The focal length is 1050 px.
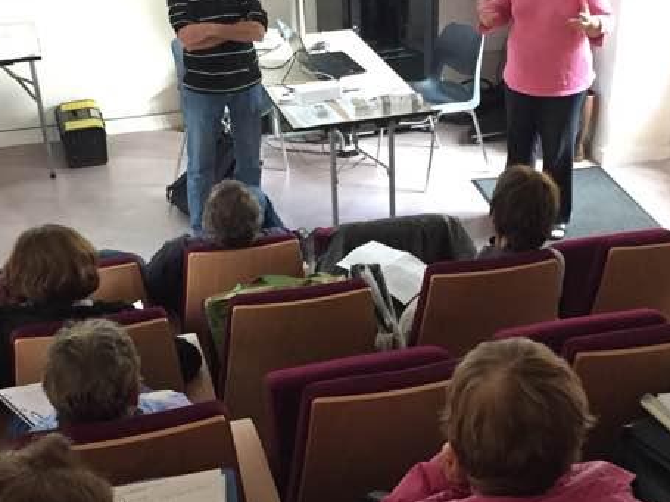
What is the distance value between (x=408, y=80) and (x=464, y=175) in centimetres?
96

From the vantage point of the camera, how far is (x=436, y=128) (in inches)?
254

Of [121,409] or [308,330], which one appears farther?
[308,330]

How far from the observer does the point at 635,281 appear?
10.4ft

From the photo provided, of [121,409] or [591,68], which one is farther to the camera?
[591,68]

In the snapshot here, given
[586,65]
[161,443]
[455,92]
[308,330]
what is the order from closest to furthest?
[161,443] < [308,330] < [586,65] < [455,92]

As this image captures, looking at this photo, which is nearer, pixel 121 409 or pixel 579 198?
pixel 121 409

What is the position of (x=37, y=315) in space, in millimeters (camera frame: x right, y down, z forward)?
(-817, 182, 2939)

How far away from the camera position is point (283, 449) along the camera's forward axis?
238 cm

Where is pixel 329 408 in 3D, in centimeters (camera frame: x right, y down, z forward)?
(-1, 32, 212)

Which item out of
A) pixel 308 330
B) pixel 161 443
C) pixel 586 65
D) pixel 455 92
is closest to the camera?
pixel 161 443

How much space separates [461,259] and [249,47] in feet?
6.51

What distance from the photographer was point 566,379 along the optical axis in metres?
1.68

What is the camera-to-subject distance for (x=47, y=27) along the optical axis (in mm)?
6412

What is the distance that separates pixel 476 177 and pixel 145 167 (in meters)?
1.92

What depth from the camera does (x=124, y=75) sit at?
260 inches

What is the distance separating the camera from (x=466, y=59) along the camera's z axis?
231 inches

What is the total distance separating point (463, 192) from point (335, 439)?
145 inches

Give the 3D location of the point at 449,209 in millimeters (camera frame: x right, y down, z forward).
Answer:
(606, -215, 5510)

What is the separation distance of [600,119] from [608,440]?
394cm

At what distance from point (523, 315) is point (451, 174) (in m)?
2.96

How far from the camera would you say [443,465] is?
184 centimetres

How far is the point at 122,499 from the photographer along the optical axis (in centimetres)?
193
